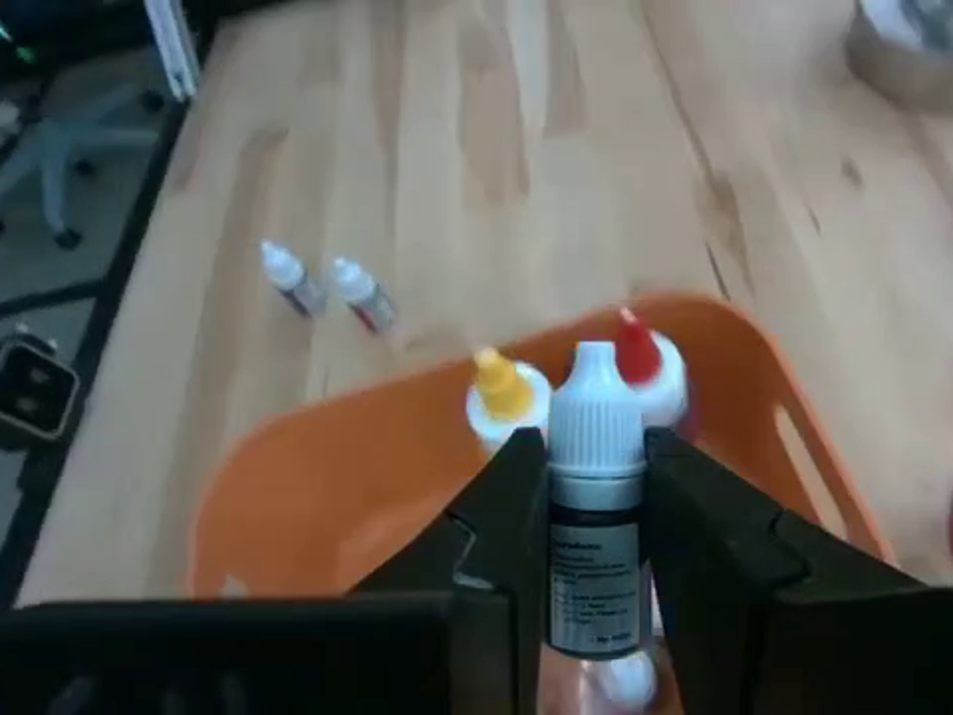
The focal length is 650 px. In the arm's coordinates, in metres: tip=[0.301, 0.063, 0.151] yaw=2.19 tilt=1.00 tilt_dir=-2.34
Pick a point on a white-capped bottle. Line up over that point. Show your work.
White-capped bottle: at (592, 499)
Where the gripper would land: (608, 465)
Gap right in the picture ≈ 0.000 m
Gap up in the picture ≈ -0.011 m
Picture right, in the arm's axes = (cos(yaw), sin(yaw)) = (cos(2.19), sin(2.19)) = (-0.580, 0.814)
Picture up, in the arm's axes = (-sin(yaw), cos(yaw)) = (-0.814, -0.580)
Move = gap right × picture right + gap up × picture up = 0.000 × (-0.580, 0.814) + (-0.011) × (-0.814, -0.580) = (0.009, 0.006) m
Goal = tip + move = (0.301, 0.063) + (0.009, 0.006) = (0.310, 0.069) m
Distance to move = √(0.009² + 0.006²) = 0.011 m
Lined up before the move (within 0.02 m)? 0.011 < 0.02, so yes
